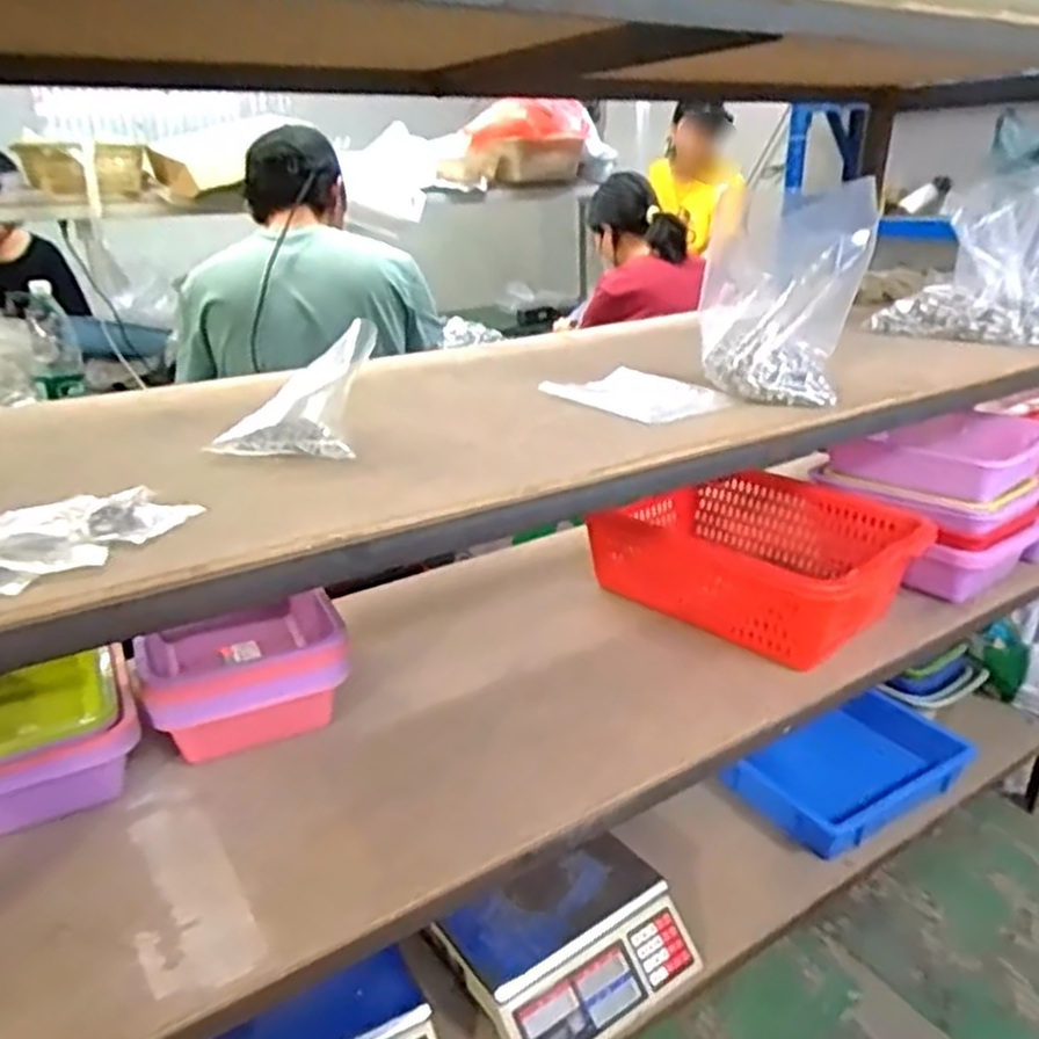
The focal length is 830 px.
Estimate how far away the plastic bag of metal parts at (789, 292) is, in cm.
88.9
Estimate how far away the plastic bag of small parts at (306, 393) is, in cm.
82.1
